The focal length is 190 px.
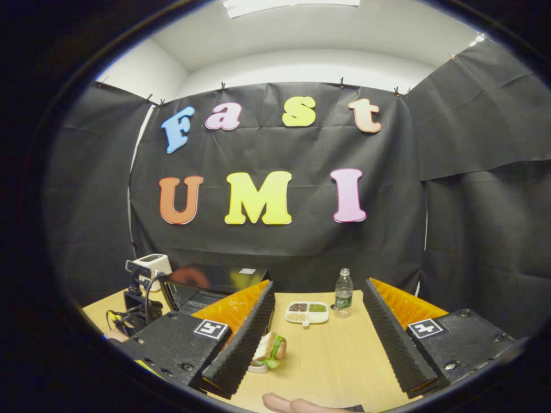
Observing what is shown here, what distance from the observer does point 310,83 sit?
0.933m

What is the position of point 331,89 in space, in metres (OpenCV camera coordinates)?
(0.307, -0.855, 0.910)

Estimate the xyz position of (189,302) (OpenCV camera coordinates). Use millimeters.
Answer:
(-358, 411, 571)

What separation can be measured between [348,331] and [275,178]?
82.7 centimetres

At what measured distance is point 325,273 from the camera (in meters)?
0.864

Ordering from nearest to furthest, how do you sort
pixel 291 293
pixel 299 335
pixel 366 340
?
pixel 366 340 < pixel 299 335 < pixel 291 293

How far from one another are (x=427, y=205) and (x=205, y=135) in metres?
1.392

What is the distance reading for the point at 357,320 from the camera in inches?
18.59

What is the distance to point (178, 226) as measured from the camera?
0.948 meters

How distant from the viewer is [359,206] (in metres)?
0.856

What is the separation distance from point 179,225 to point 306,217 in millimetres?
712

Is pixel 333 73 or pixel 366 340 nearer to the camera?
pixel 366 340

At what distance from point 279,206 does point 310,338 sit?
26.81 inches

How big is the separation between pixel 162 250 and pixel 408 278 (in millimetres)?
1455

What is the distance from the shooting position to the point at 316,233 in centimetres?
88.3

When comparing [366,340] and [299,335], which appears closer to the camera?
[366,340]

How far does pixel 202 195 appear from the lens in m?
0.976

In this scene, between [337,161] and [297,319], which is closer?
[297,319]

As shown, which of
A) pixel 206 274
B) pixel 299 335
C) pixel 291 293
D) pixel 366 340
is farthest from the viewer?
pixel 291 293

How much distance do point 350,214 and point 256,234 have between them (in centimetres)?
48.6

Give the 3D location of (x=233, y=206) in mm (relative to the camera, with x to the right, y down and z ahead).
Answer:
(-223, 1, 954)

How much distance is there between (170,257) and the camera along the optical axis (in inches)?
36.07

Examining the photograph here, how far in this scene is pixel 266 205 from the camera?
36.69 inches
